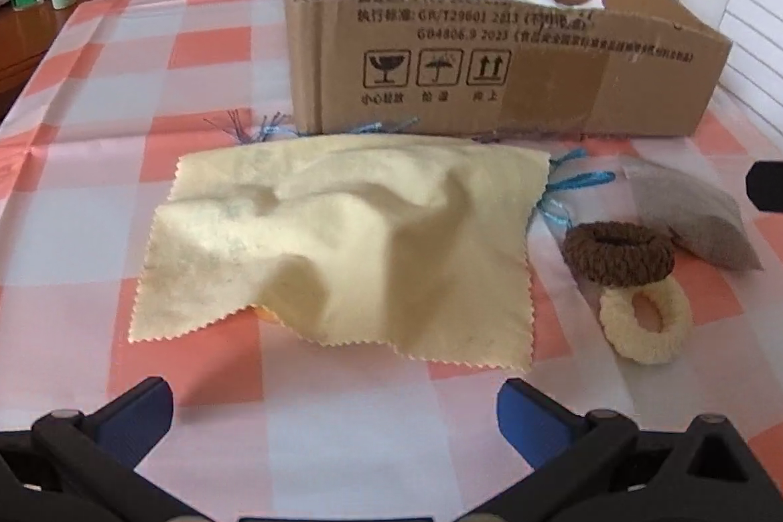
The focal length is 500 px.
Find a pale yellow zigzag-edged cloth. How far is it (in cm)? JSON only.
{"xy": [341, 243], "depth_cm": 17.1}
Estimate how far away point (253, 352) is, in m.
0.169
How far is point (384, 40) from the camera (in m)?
0.192
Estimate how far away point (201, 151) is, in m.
0.228
